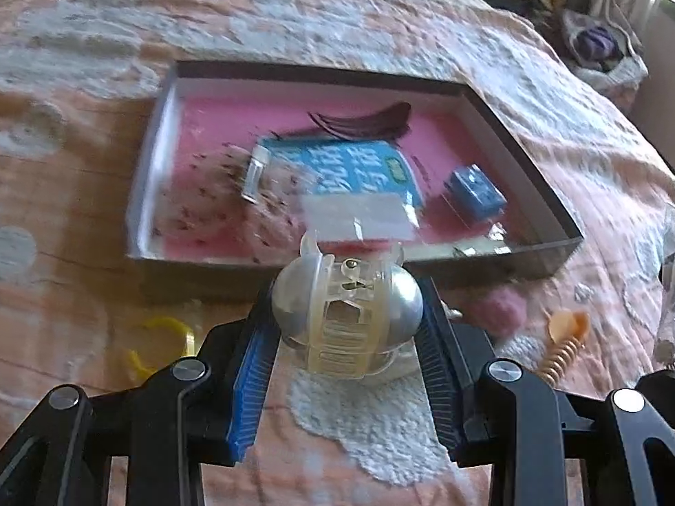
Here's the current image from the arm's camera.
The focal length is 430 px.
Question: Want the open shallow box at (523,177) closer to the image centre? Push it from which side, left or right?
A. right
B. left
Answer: A

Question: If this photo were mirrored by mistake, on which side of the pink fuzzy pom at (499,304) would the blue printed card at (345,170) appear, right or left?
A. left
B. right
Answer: B

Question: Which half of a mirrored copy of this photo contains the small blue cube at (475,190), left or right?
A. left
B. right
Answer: A

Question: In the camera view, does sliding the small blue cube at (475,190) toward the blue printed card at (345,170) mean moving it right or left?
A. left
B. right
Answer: A

